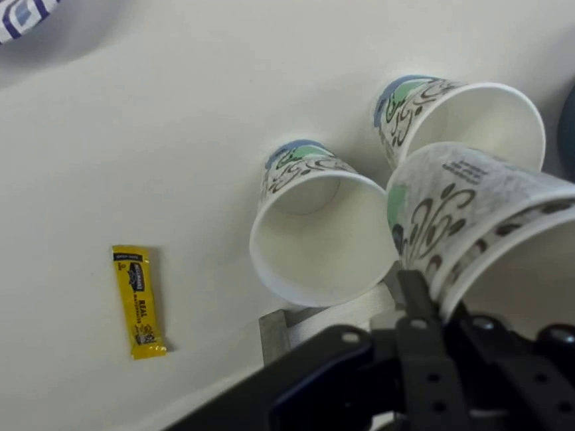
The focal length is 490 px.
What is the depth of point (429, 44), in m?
0.344
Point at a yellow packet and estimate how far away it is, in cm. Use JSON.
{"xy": [138, 301], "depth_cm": 38.7}
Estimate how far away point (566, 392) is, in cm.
9.3
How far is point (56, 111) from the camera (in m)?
0.315
